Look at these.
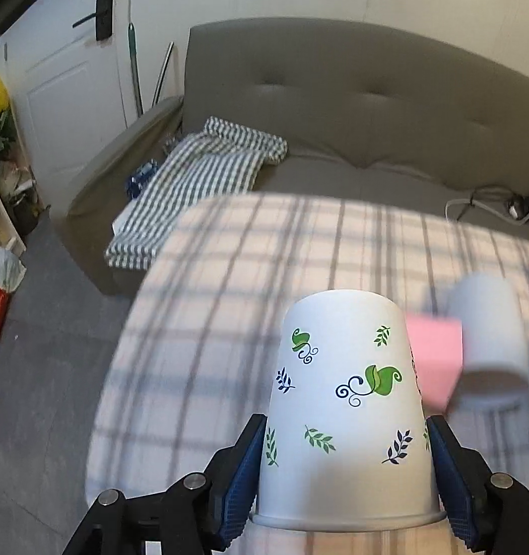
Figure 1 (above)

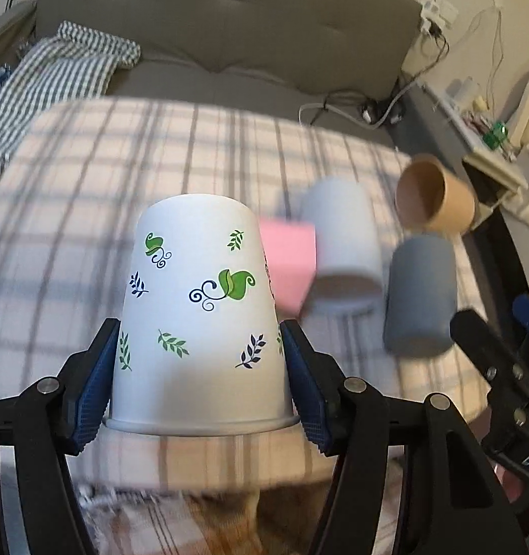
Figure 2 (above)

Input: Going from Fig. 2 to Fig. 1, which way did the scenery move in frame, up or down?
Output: down
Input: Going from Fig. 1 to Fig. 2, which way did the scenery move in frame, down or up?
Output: up
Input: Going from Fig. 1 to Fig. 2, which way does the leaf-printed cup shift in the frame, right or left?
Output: left
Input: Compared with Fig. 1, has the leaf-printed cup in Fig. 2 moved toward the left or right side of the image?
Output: left
